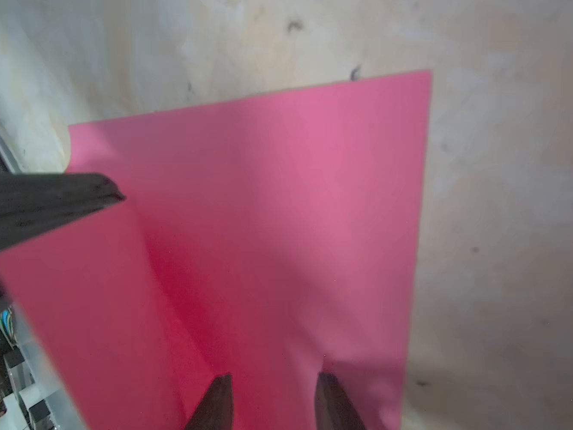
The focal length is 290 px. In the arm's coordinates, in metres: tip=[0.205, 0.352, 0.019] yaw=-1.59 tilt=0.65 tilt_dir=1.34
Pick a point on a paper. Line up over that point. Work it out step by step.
Paper: at (272, 212)
Going straight down, the gripper lands at: (287, 370)
Offset right in the picture ≈ -0.006 m
Offset up in the picture ≈ 0.053 m
Picture right, in the arm's axes = (cos(yaw), sin(yaw)) = (cos(-1.59), sin(-1.59)) = (-0.019, -1.000)
Picture up, in the arm's axes = (-sin(yaw), cos(yaw)) = (1.000, -0.019)
Move = offset right × picture right + offset up × picture up = -0.006 × (-0.019, -1.000) + 0.053 × (1.000, -0.019) = (0.053, 0.005) m
Goal = tip + move = (0.205, 0.352) + (0.053, 0.005) = (0.258, 0.357) m
Length of the move = √(0.053² + 0.005²) = 0.053 m
Lined up to begin with (within 0.02 m)? 0.053 ≥ 0.02, so no
